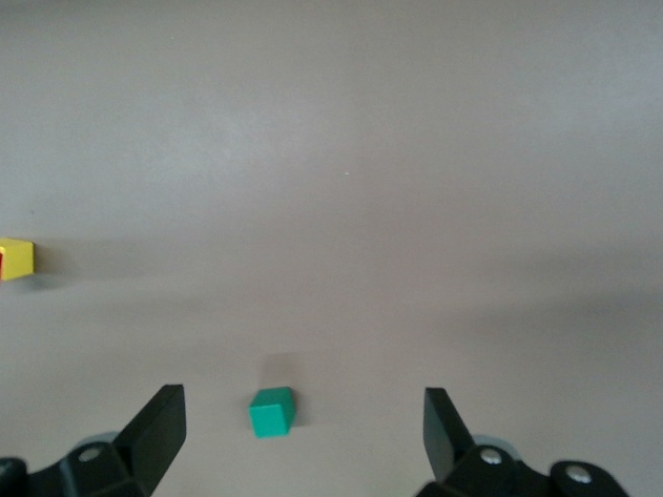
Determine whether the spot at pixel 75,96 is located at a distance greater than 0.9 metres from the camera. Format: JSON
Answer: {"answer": false}
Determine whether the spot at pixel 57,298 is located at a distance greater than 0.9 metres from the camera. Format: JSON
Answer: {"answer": false}
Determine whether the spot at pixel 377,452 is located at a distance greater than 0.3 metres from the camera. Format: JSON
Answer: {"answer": true}
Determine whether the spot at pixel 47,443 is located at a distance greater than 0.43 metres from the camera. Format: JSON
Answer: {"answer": true}
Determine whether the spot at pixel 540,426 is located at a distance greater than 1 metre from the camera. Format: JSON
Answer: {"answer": false}
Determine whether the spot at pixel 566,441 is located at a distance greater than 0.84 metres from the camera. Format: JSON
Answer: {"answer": false}
